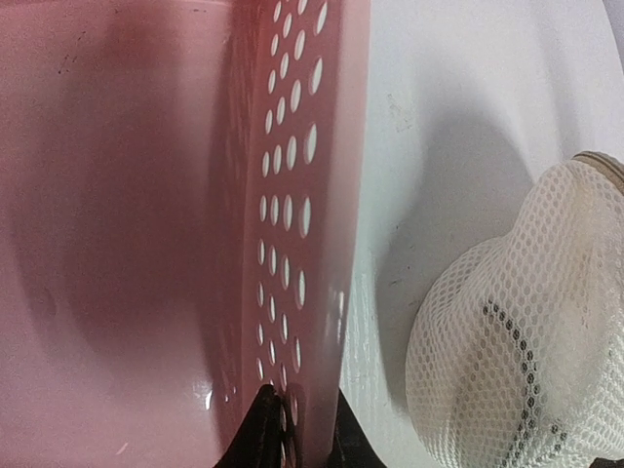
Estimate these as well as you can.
<question>Seen from the camera, which is farther off, point <228, 323> or point <102, 124>?</question>
<answer>Point <228, 323>.</answer>
<question>Could you estimate how far point <116, 438> is from the camera (cm)?</question>
<answer>12.2 cm.</answer>
<question>What depth does the camera see point <219, 362> at (cm)?</question>
<answer>13.7 cm.</answer>
<question>What depth does the camera see point <186, 178> at (cm)?</question>
<answer>12.7 cm.</answer>
<question>Less than 17 cm from the camera: is that where point <175, 396> is? Write 1 for yes and 0 for no.</question>
<answer>1</answer>
<question>Work out how far point <234, 343> is from the camera's viewpoint. Give it in cm.</question>
<answer>13.9 cm.</answer>
<question>Between point <219, 362> and point <186, 178>, how far is it (cm)?</question>
<answer>8.0 cm.</answer>
